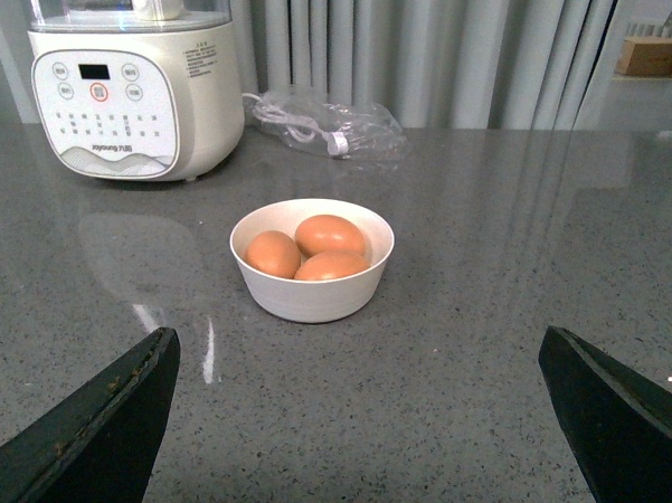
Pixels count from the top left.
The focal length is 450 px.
Determine whether the gripper is lined up with the top egg at pixel (320,234) to a tolerance of 2 inches. True or false?
False.
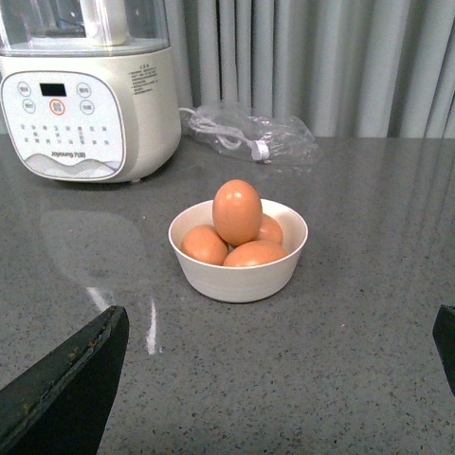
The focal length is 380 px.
Determine whether the gripper is lined up with the top egg at pixel (237,203) to a tolerance of 1 inch. True or false?
False.
